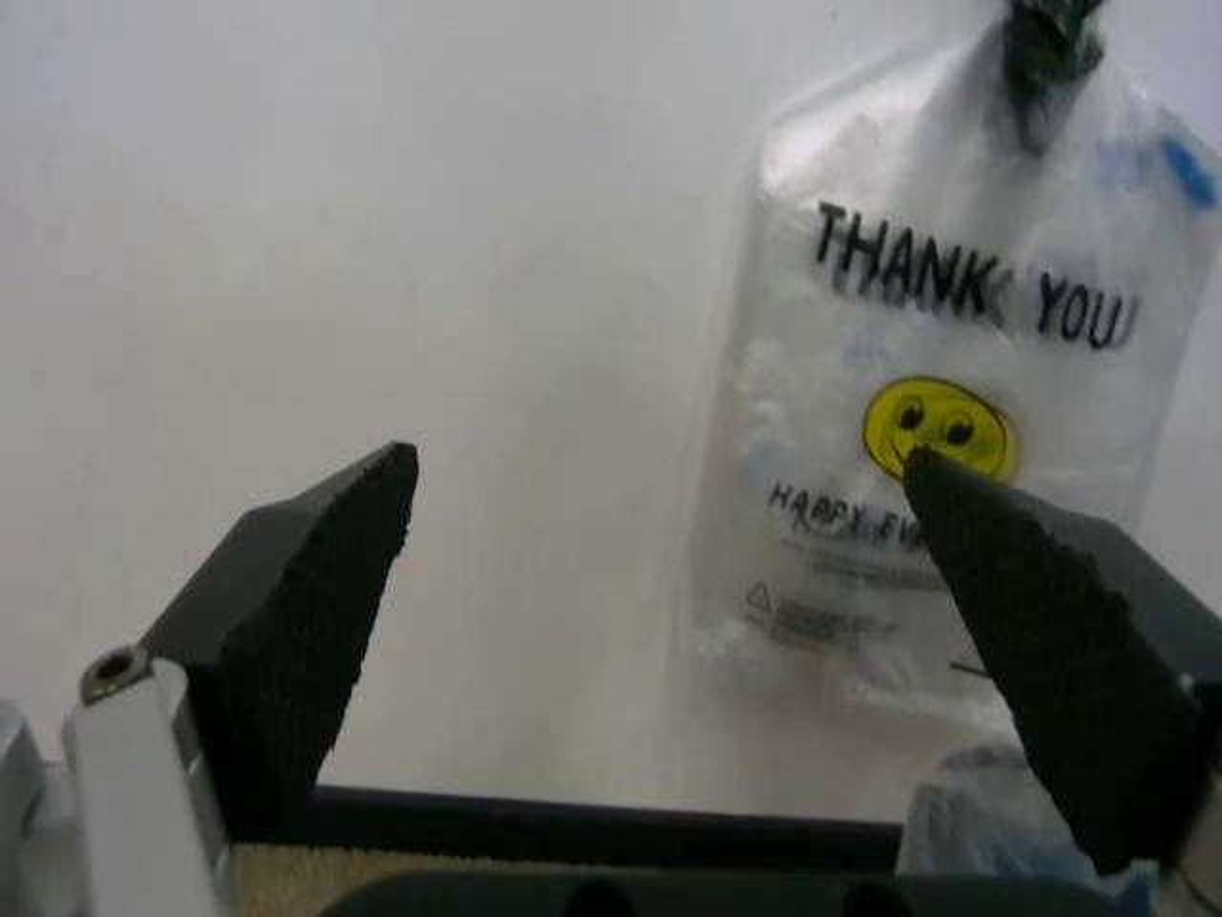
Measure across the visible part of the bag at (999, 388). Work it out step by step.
Actual span ≈ 33.9 cm
Endpoints: (734, 310), (1157, 435)
Apparent span = √((1157 − 734)² + (435 − 310)²) = 441 px
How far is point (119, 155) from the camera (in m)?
0.399
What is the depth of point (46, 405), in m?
0.441
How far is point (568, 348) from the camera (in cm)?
44.9
